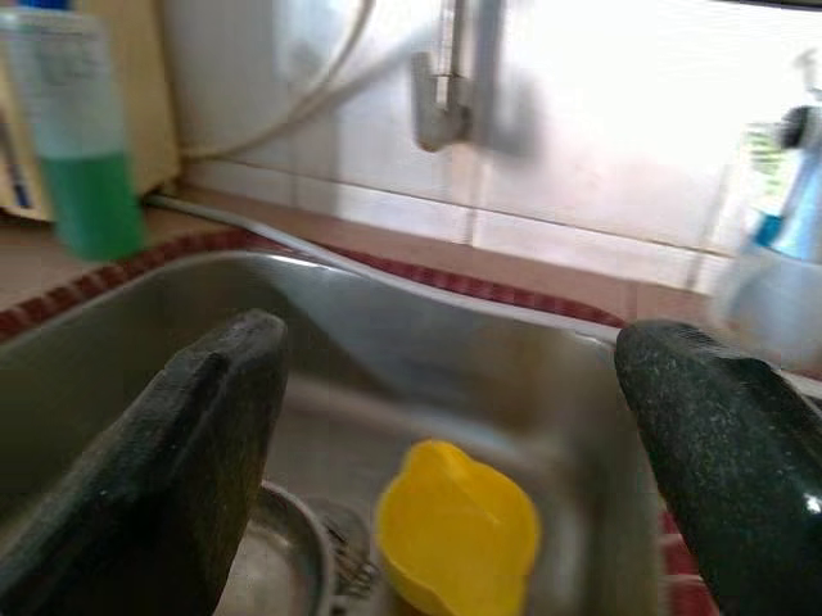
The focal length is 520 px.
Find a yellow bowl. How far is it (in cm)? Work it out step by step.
Location: (457, 526)
Edge pixels: (377, 514), (535, 552)
Size in pixels = √((535 − 377)² + (552 − 514)²) = 163 px
True size ≈ 10.3 cm
Depth = focal length × true size ÷ size in pixels = 520 × 10.3 ÷ 163 = 32.9 cm
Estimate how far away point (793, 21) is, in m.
0.33
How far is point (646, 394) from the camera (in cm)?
9.0
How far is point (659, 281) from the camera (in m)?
0.43
